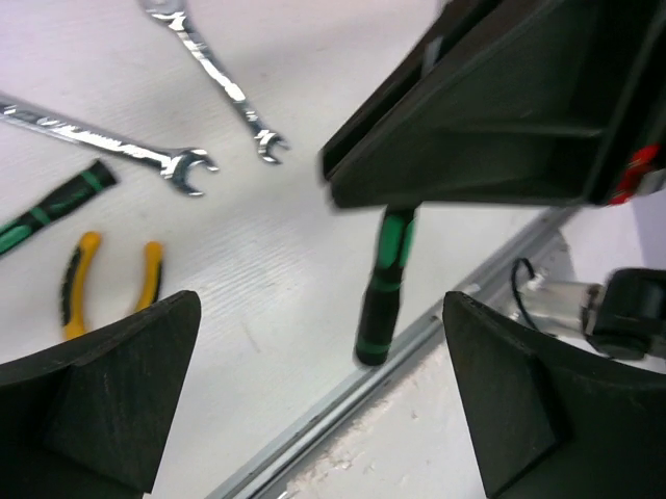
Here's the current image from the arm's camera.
The along-axis distance from the fingertips to the handle seen at (x=81, y=187) works out to 11 centimetres.
In the left-right direction, the pliers is displaced from the claw by 16 centimetres to the left.
The smaller wrench seen at (x=177, y=16) is located 25 centimetres from the end effector's fingertips.
The pliers lies ahead of the gripper tips, along the gripper axis, by 5 centimetres.
Taken left-right from the claw, the handle seen at (x=81, y=187) is located 15 centimetres to the left.
